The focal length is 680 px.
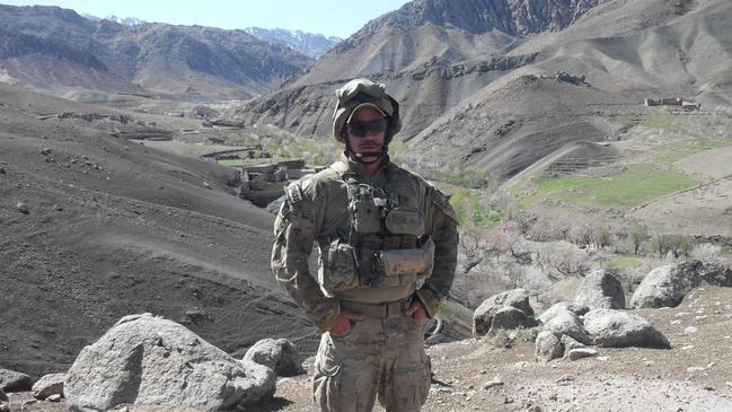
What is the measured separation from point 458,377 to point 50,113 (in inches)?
2590

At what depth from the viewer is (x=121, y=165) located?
28.8 meters

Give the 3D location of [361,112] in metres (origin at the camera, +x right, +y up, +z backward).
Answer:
(-0.03, 0.59, -4.24)

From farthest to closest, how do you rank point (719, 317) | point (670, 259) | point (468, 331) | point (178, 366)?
point (670, 259) > point (468, 331) > point (719, 317) > point (178, 366)

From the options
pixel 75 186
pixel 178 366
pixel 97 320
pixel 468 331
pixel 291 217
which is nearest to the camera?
pixel 291 217

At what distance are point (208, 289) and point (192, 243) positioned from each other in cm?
387

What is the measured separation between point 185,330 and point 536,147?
53206 millimetres

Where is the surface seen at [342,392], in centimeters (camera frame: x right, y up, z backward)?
(-14, -112, -410)

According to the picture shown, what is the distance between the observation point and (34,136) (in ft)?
96.0

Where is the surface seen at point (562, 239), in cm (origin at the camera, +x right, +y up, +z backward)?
(1028, -177, -3553)

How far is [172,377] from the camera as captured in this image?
698 centimetres

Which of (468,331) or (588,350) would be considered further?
(468,331)

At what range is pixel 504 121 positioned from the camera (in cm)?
6444

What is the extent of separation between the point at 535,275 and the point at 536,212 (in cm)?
1177

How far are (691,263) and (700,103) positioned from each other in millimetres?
70317

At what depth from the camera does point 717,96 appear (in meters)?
76.0

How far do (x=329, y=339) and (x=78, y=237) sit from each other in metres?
14.1

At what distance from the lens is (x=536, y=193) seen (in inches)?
1783

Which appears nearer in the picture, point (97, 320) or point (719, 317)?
point (719, 317)

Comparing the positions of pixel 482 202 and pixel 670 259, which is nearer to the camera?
pixel 670 259

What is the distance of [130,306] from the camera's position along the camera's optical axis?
1437 cm

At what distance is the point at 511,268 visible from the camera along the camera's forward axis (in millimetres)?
30359

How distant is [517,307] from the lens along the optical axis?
1049 centimetres
